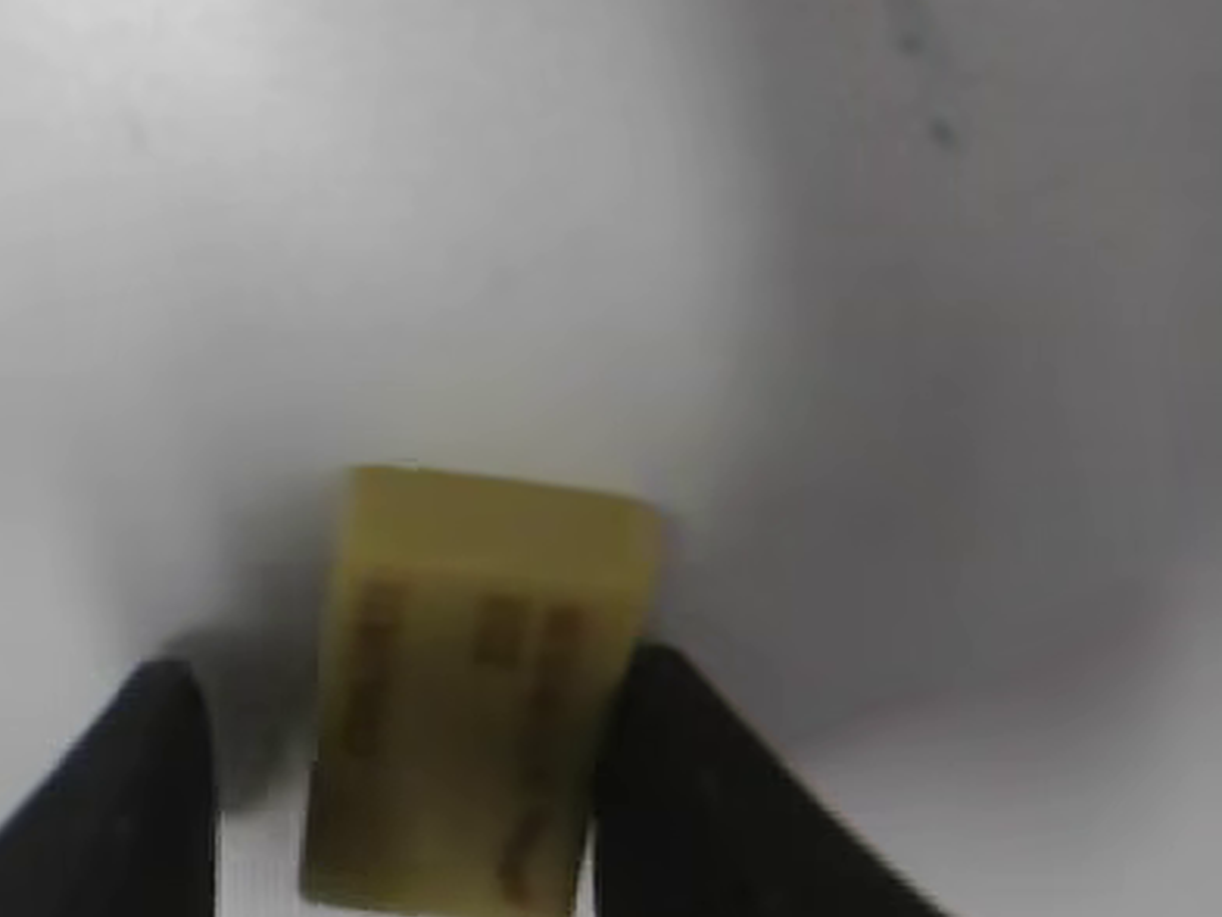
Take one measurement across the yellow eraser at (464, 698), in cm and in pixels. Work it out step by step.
Actual size ≈ 2.0 cm
Edges: (318, 680), (606, 716)
Size in the image = √((606 - 318)² + (716 - 680)²) = 290 px
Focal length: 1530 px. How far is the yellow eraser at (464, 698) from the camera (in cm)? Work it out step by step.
Depth = focal length · actual size / size in the image = 1530 · 2.0 / 290 = 10.6 cm
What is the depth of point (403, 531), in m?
0.103
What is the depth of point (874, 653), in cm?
11.5
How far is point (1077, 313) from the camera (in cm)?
10.1
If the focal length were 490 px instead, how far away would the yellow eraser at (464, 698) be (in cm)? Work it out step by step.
Depth = focal length · actual size / size in the image = 490 · 2.0 / 290 = 3.4 cm
